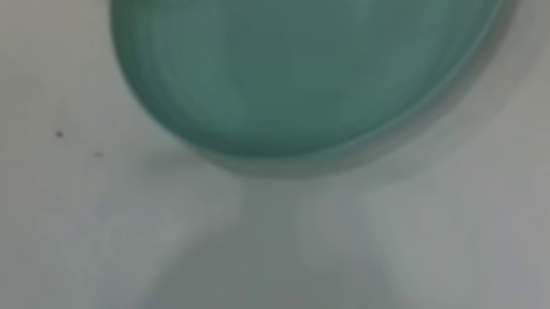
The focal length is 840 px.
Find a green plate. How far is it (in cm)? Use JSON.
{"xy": [262, 48], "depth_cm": 41.1}
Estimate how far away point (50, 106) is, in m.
0.462
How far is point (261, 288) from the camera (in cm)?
38.8
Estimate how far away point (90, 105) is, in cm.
45.2
